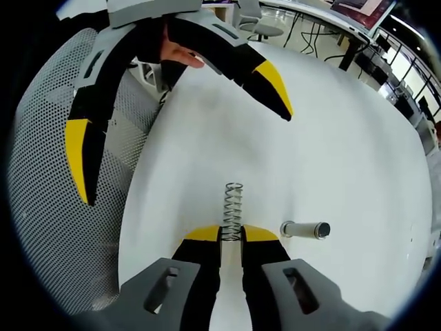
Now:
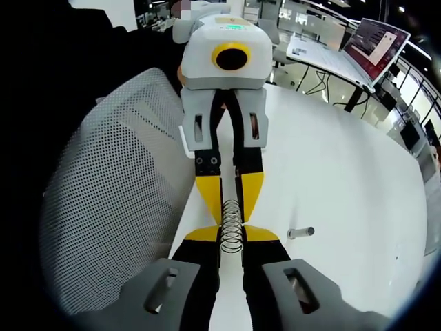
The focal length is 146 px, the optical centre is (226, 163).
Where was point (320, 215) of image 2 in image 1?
[329, 192]
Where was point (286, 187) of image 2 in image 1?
[274, 151]
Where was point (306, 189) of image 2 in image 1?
[305, 154]
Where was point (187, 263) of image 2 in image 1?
on the gripper
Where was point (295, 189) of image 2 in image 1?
[288, 154]
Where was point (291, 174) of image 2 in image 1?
[280, 132]
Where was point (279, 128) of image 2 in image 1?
hidden
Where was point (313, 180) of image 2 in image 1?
[313, 140]
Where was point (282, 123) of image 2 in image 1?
hidden
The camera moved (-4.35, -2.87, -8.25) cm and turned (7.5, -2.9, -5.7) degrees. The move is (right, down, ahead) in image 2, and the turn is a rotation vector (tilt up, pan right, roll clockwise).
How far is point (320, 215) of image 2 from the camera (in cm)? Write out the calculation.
Same point in image 1: (329, 192)
Lens distortion: too large to triangulate
Depth by eye ~ 20.3 cm
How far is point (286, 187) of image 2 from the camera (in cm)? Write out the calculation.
Same point in image 1: (274, 151)
Lens distortion: too large to triangulate
Depth by eye ~ 23.1 cm
